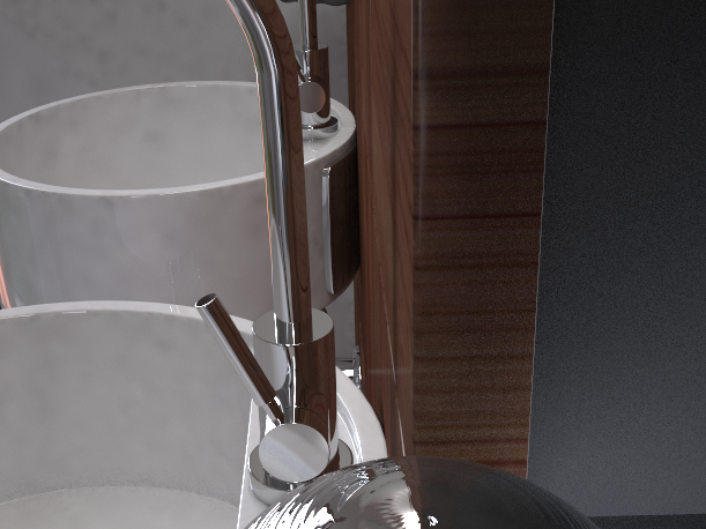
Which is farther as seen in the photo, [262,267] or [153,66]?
[153,66]

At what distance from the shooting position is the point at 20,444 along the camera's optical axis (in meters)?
0.76

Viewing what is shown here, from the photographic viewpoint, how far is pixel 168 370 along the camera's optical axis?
2.41ft

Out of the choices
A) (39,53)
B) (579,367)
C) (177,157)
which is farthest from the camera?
(39,53)

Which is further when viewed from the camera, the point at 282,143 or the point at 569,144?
the point at 282,143

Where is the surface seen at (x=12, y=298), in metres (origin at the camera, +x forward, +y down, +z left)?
(1.06, 0.04, 0.36)

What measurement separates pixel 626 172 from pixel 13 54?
1.40m

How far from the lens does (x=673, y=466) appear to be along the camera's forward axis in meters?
0.37

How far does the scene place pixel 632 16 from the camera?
0.30 m

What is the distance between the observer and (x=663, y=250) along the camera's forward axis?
1.09 feet

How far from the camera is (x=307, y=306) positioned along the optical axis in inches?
19.9

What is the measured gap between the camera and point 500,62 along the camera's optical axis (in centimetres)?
30

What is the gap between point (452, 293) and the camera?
332mm

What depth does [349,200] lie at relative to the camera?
1077mm

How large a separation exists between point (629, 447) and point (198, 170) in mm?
1045

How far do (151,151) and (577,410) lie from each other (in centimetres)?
105

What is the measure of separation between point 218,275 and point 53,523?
313mm

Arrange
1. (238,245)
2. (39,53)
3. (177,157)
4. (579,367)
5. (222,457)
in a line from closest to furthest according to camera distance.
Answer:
(579,367) → (222,457) → (238,245) → (177,157) → (39,53)

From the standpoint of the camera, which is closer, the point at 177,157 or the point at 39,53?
the point at 177,157

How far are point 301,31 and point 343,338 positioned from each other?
787mm

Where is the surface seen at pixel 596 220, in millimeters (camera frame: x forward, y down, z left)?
(327, -14, -77)

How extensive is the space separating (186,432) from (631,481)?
1.47ft

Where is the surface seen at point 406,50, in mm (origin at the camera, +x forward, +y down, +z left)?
(323, -67, -16)
